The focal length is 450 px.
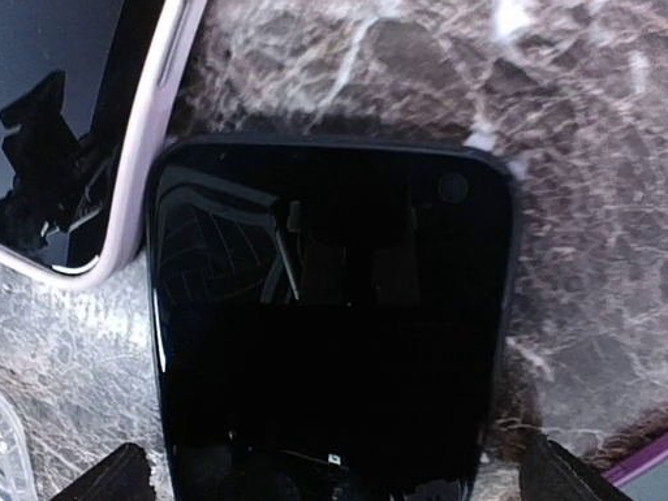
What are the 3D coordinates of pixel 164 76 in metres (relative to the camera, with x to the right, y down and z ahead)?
(-0.030, -0.031, 0.072)

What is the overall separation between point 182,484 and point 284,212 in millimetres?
76

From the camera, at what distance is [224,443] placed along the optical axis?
9.7 centimetres

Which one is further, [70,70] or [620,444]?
[620,444]

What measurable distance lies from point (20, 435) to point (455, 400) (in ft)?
0.420

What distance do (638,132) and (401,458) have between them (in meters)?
0.090

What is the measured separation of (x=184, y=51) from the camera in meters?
0.074

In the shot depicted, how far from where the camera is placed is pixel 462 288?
8.6 centimetres

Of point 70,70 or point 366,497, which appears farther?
point 366,497

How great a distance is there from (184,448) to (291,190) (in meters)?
0.068

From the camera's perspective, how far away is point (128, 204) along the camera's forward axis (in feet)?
0.252

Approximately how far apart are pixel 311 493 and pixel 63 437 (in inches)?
2.90

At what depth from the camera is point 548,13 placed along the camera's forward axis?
0.073 metres

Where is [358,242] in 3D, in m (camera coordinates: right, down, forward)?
(0.005, -0.001, 0.085)

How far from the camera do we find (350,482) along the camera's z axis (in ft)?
0.317

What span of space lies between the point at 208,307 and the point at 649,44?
0.110m

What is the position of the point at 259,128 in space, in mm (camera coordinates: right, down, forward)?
(-14, -23, 83)

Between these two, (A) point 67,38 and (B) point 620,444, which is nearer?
(A) point 67,38

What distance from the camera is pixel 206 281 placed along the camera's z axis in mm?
88

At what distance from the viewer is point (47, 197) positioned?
0.253 feet

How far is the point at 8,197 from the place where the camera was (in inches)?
3.08
